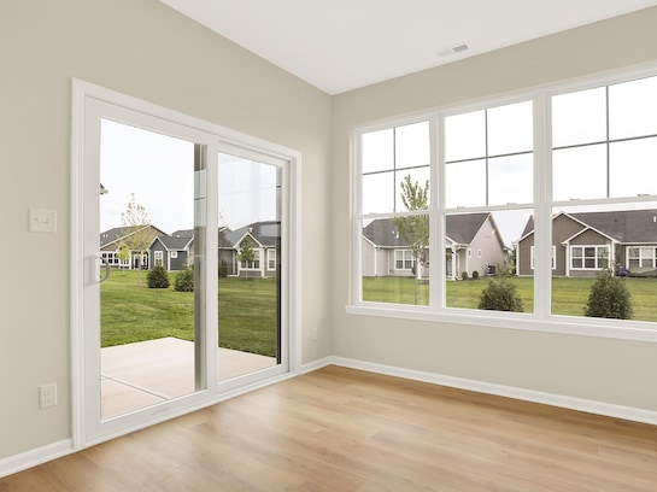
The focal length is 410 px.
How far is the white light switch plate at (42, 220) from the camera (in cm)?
232.6
